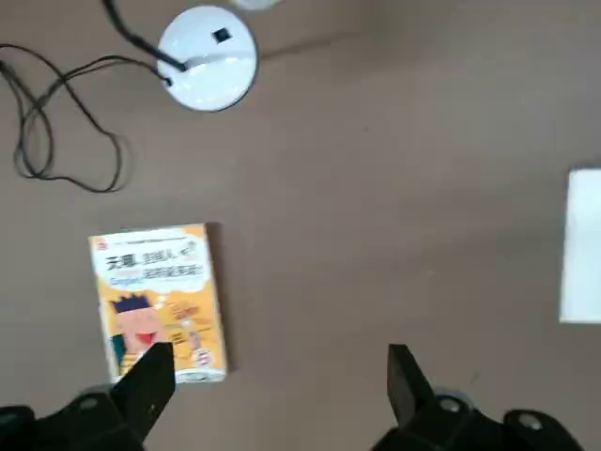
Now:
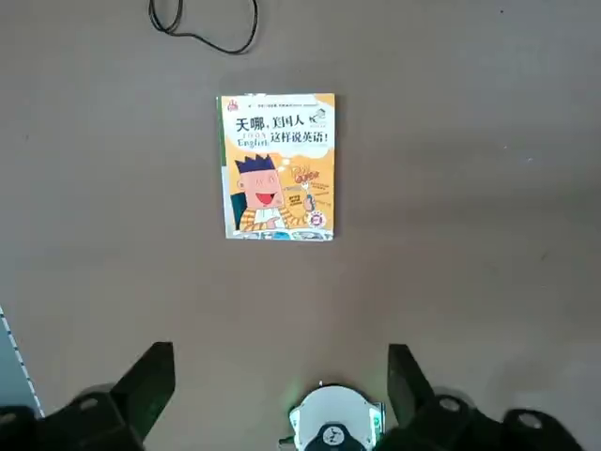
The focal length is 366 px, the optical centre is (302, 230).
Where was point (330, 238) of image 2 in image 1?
[220, 377]
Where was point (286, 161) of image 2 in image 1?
[162, 297]
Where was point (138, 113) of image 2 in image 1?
[14, 257]
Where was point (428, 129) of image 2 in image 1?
[313, 249]
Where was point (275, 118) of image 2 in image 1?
[145, 255]
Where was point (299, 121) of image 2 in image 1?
[169, 256]
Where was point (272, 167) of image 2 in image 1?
[149, 305]
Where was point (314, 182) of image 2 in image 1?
[194, 318]
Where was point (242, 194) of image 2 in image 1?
[121, 336]
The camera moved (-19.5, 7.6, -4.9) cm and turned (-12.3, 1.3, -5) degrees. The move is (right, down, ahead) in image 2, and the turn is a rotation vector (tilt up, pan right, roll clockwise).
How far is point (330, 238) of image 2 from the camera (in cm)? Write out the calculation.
Same point in image 1: (220, 377)
Lens distortion: small
Without the rotation = (220, 377) rotated by (12.3, -1.3, 5) degrees = (208, 285)
Shift in x = 208 − 330 = -122 px
Pixels from centre = 208 − 302 = -94 px
Depth = (focal length × move right − pixels from centre × move ahead) / shift = (366 × (-19.5) − (-94) × (-4.9)) / (-122) = (-7137 − 460.6) / (-122) = -7597.6 / (-122) = 62.3 cm
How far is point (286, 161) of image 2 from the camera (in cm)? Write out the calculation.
Same point in image 1: (162, 297)
Lens distortion: small
Without the rotation = (162, 297) rotated by (12.3, -1.3, 5) degrees = (152, 205)
Shift in x = 152 − 286 = -134 px
Pixels from centre = 152 − 302 = -150 px
Depth = (focal length × move right − pixels from centre × move ahead) / shift = (366 × (-19.5) − (-150) × (-4.9)) / (-134) = (-7137 − 735) / (-134) = -7872 / (-134) = 58.7 cm
